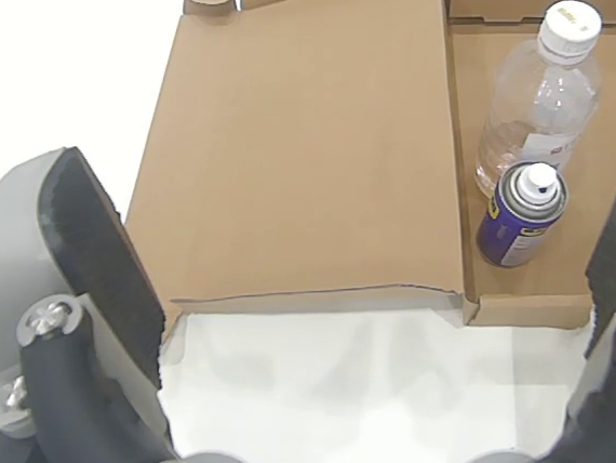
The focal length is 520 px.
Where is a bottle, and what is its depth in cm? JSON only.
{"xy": [546, 95], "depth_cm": 30.3}
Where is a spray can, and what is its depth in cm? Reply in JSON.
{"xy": [526, 202], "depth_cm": 31.2}
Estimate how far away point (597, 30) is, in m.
0.271
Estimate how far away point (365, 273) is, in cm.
35.1
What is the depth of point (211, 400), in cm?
36.0
